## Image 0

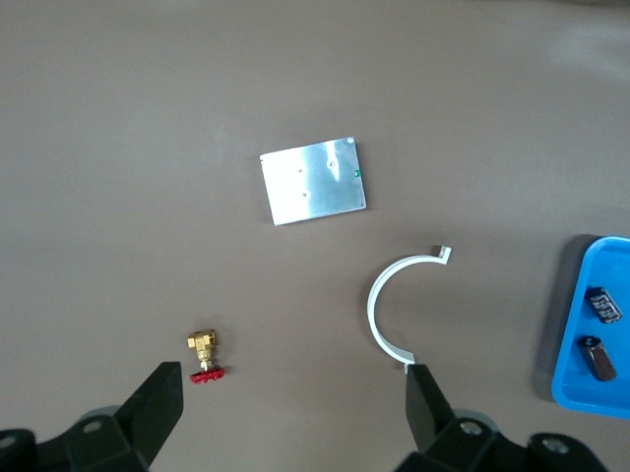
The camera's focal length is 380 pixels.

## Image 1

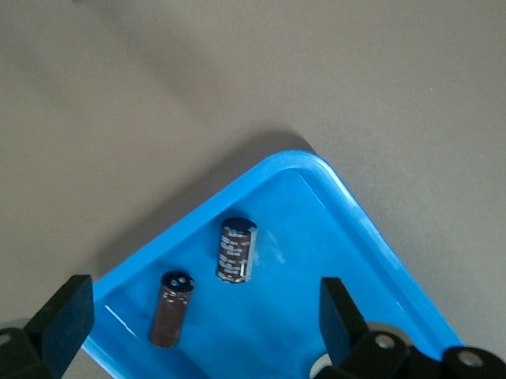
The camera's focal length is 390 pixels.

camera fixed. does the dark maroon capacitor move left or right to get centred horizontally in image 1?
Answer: Right
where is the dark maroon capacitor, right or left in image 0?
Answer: Right
